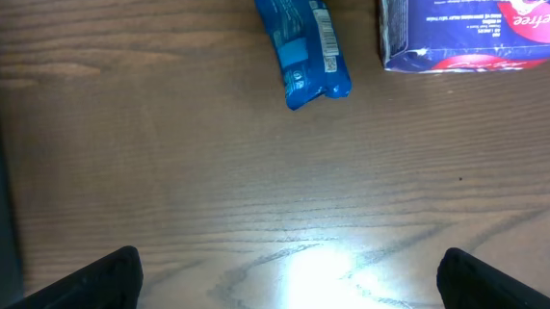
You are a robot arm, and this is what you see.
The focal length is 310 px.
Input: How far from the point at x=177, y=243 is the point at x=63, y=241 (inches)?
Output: 4.3 inches.
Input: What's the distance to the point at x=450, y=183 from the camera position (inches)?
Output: 10.4 inches.
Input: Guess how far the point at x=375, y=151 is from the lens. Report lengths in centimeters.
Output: 26.8 centimeters.
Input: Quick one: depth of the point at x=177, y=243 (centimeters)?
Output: 28.7 centimeters.
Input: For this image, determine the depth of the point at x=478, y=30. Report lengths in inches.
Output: 8.0 inches.
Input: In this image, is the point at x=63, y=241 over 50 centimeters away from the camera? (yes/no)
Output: No.
